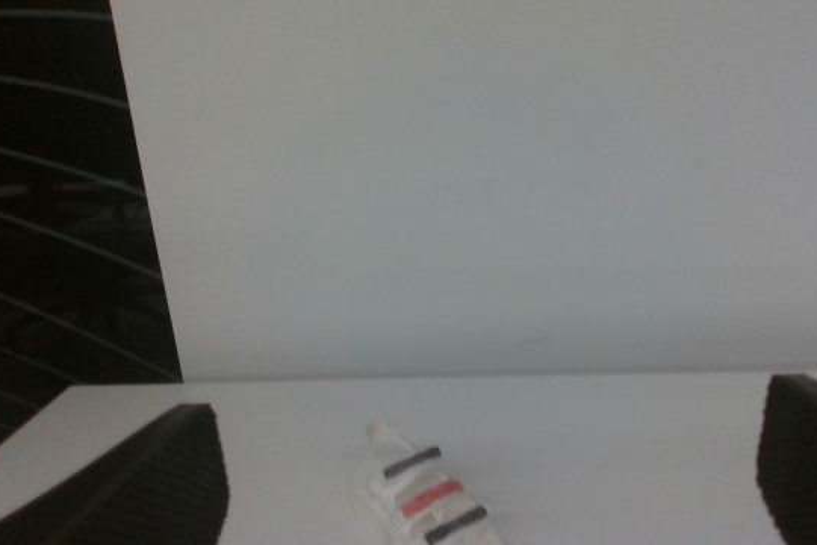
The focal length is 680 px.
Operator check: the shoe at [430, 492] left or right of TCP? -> left
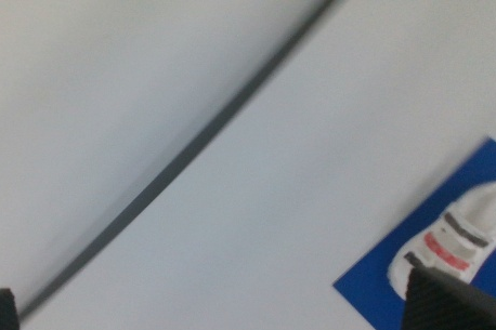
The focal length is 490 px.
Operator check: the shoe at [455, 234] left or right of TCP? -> right
